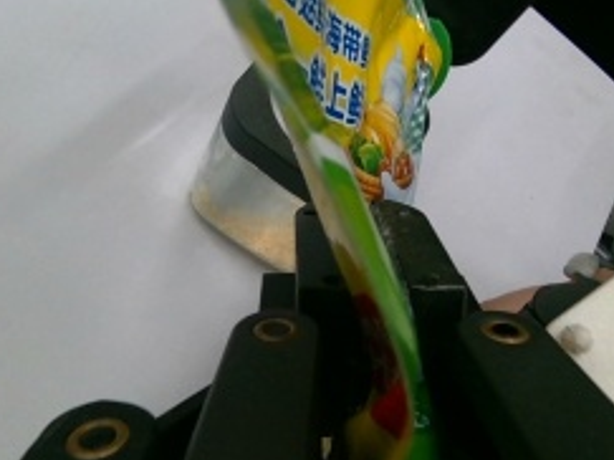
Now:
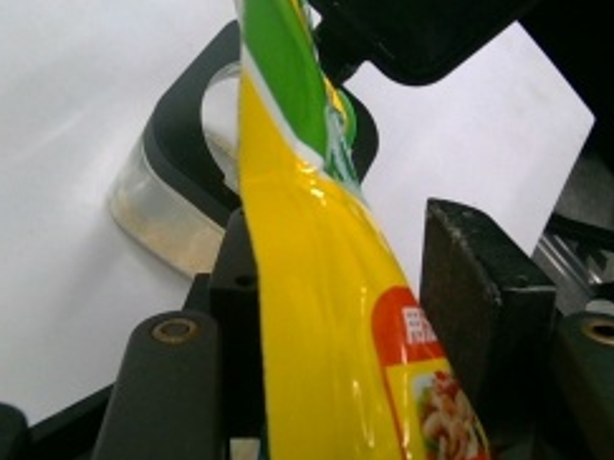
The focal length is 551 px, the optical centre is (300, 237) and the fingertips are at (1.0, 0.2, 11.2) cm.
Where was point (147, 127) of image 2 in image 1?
[226, 112]
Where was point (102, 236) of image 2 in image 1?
[185, 226]
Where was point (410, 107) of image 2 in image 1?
[459, 110]
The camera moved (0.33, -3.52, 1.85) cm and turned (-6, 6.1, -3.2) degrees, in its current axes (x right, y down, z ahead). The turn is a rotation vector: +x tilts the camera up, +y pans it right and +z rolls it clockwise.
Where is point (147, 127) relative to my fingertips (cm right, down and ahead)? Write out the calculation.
Match in image 1: (226, 112)
Lens distortion: small
Without the rotation = (226, 112) rotated by (6, -6.1, 3.2) degrees = (171, 41)
Shift in y = 41 - 127 = -86 px
Pixels from centre = 41 - 237 = -196 px
Depth = (focal length * move down - pixels from centre * move ahead) / shift = (551 * (-3.52) - (-196) * 1.85) / (-86) = (-1939.52 - (-362.6)) / (-86) = -1576.92 / (-86) = 18.3 cm
Right of the camera = (x - centre x) * depth / focal length = (147 - 300) * 18.3 / 551 = -5.1 cm
Down from the camera = (y - centre y) * depth / focal length = (127 - 237) * 18.3 / 551 = -3.7 cm
From the fingertips = (right, down, depth) - fingertips = (-5.1, -3.7, 18.3) - (1.0, 0.2, 11.2) = (-6.1, -3.9, 7.1) cm
Between the fingers? no
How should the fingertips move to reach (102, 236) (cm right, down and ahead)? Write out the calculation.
Match in image 1: (185, 226)
Lens distortion: small
Without the rotation = (185, 226) rotated by (6, -6.1, 3.2) degrees = (123, 158)
Shift in y = 158 - 236 = -78 px
Pixels from centre = 158 - 237 = -79 px
Depth = (focal length * move down - pixels from centre * move ahead) / shift = (551 * (-3.52) - (-79) * 1.85) / (-78) = (-1939.52 - (-146.15)) / (-78) = -1793.37 / (-78) = 23.0 cm
Right of the camera = (x - centre x) * depth / focal length = (102 - 300) * 23.0 / 551 = -8.3 cm
Down from the camera = (y - centre y) * depth / focal length = (236 - 237) * 23.0 / 551 = 0.0 cm
From the fingertips = (right, down, depth) - fingertips = (-8.3, 0.0, 23.0) - (1.0, 0.2, 11.2) = (-9.3, -0.2, 11.8) cm
Between the fingers? no
